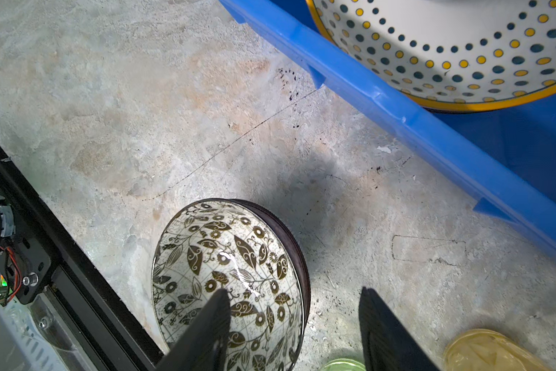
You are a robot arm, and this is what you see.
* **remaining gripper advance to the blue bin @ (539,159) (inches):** 4
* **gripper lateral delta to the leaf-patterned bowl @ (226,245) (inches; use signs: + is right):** -2
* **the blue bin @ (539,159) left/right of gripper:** right
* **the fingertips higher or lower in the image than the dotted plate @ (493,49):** lower
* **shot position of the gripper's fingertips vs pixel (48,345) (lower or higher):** higher
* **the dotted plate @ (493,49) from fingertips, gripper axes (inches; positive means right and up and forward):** [+5, +3, +4]
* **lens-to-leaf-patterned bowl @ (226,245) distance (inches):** 8
